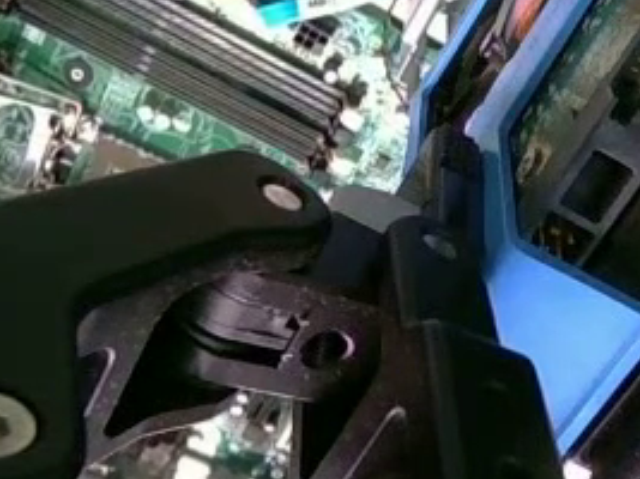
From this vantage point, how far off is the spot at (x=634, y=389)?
Close to 12.8 centimetres.
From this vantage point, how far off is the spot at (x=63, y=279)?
Close to 8.6 centimetres.
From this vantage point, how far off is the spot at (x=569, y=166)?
Close to 13.5 centimetres.
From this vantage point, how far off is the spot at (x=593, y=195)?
Close to 13.3 centimetres.
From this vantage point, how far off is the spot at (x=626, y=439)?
Close to 12.5 centimetres.
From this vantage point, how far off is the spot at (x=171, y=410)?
Close to 10.6 centimetres.
